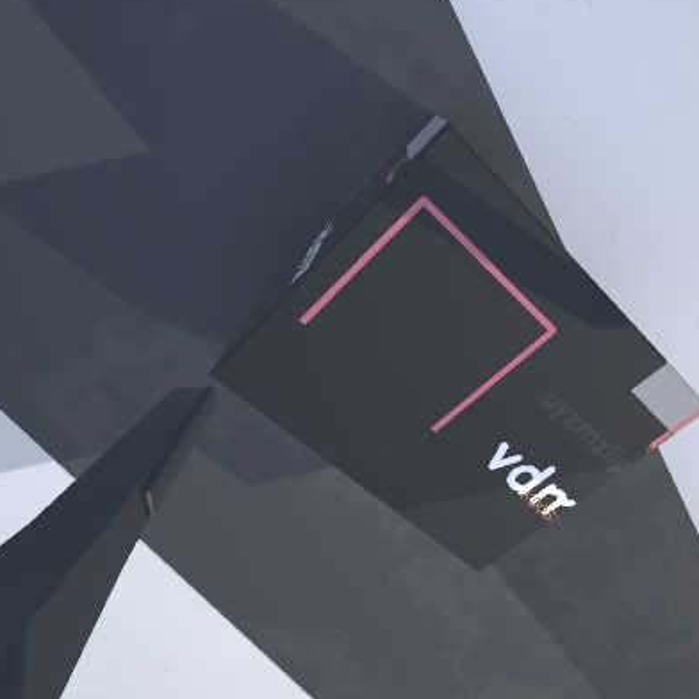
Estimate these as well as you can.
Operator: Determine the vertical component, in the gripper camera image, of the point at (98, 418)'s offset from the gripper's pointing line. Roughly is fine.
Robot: It's 2 inches down.
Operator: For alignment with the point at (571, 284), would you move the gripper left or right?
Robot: Confirmed: right.
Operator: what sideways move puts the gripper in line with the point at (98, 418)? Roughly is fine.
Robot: Approximately 5 inches left.
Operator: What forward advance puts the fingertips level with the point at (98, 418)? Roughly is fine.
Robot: About 3 inches, forward only.
